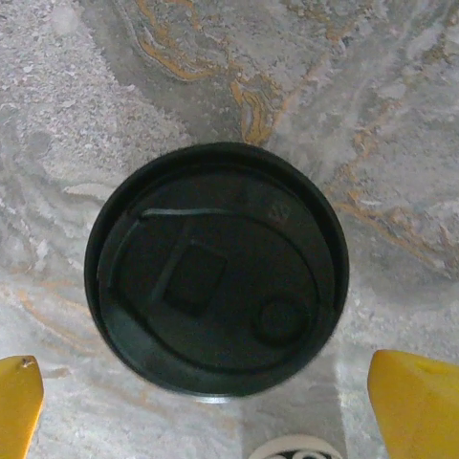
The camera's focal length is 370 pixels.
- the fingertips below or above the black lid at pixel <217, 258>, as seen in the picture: Below.
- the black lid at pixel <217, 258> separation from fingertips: 3 cm.
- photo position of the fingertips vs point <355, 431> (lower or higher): Higher.
